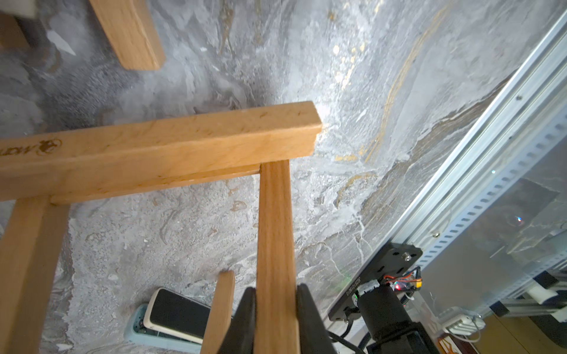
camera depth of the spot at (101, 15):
3.4 inches
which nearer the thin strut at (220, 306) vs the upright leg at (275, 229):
the upright leg
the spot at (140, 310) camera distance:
9.7 inches
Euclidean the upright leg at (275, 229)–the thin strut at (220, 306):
5.8 inches
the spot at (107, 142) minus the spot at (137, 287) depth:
-5.2 inches
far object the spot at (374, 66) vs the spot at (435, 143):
the spot at (435, 143)
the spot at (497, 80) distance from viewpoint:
6.9 inches
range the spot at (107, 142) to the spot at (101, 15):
2.1 inches
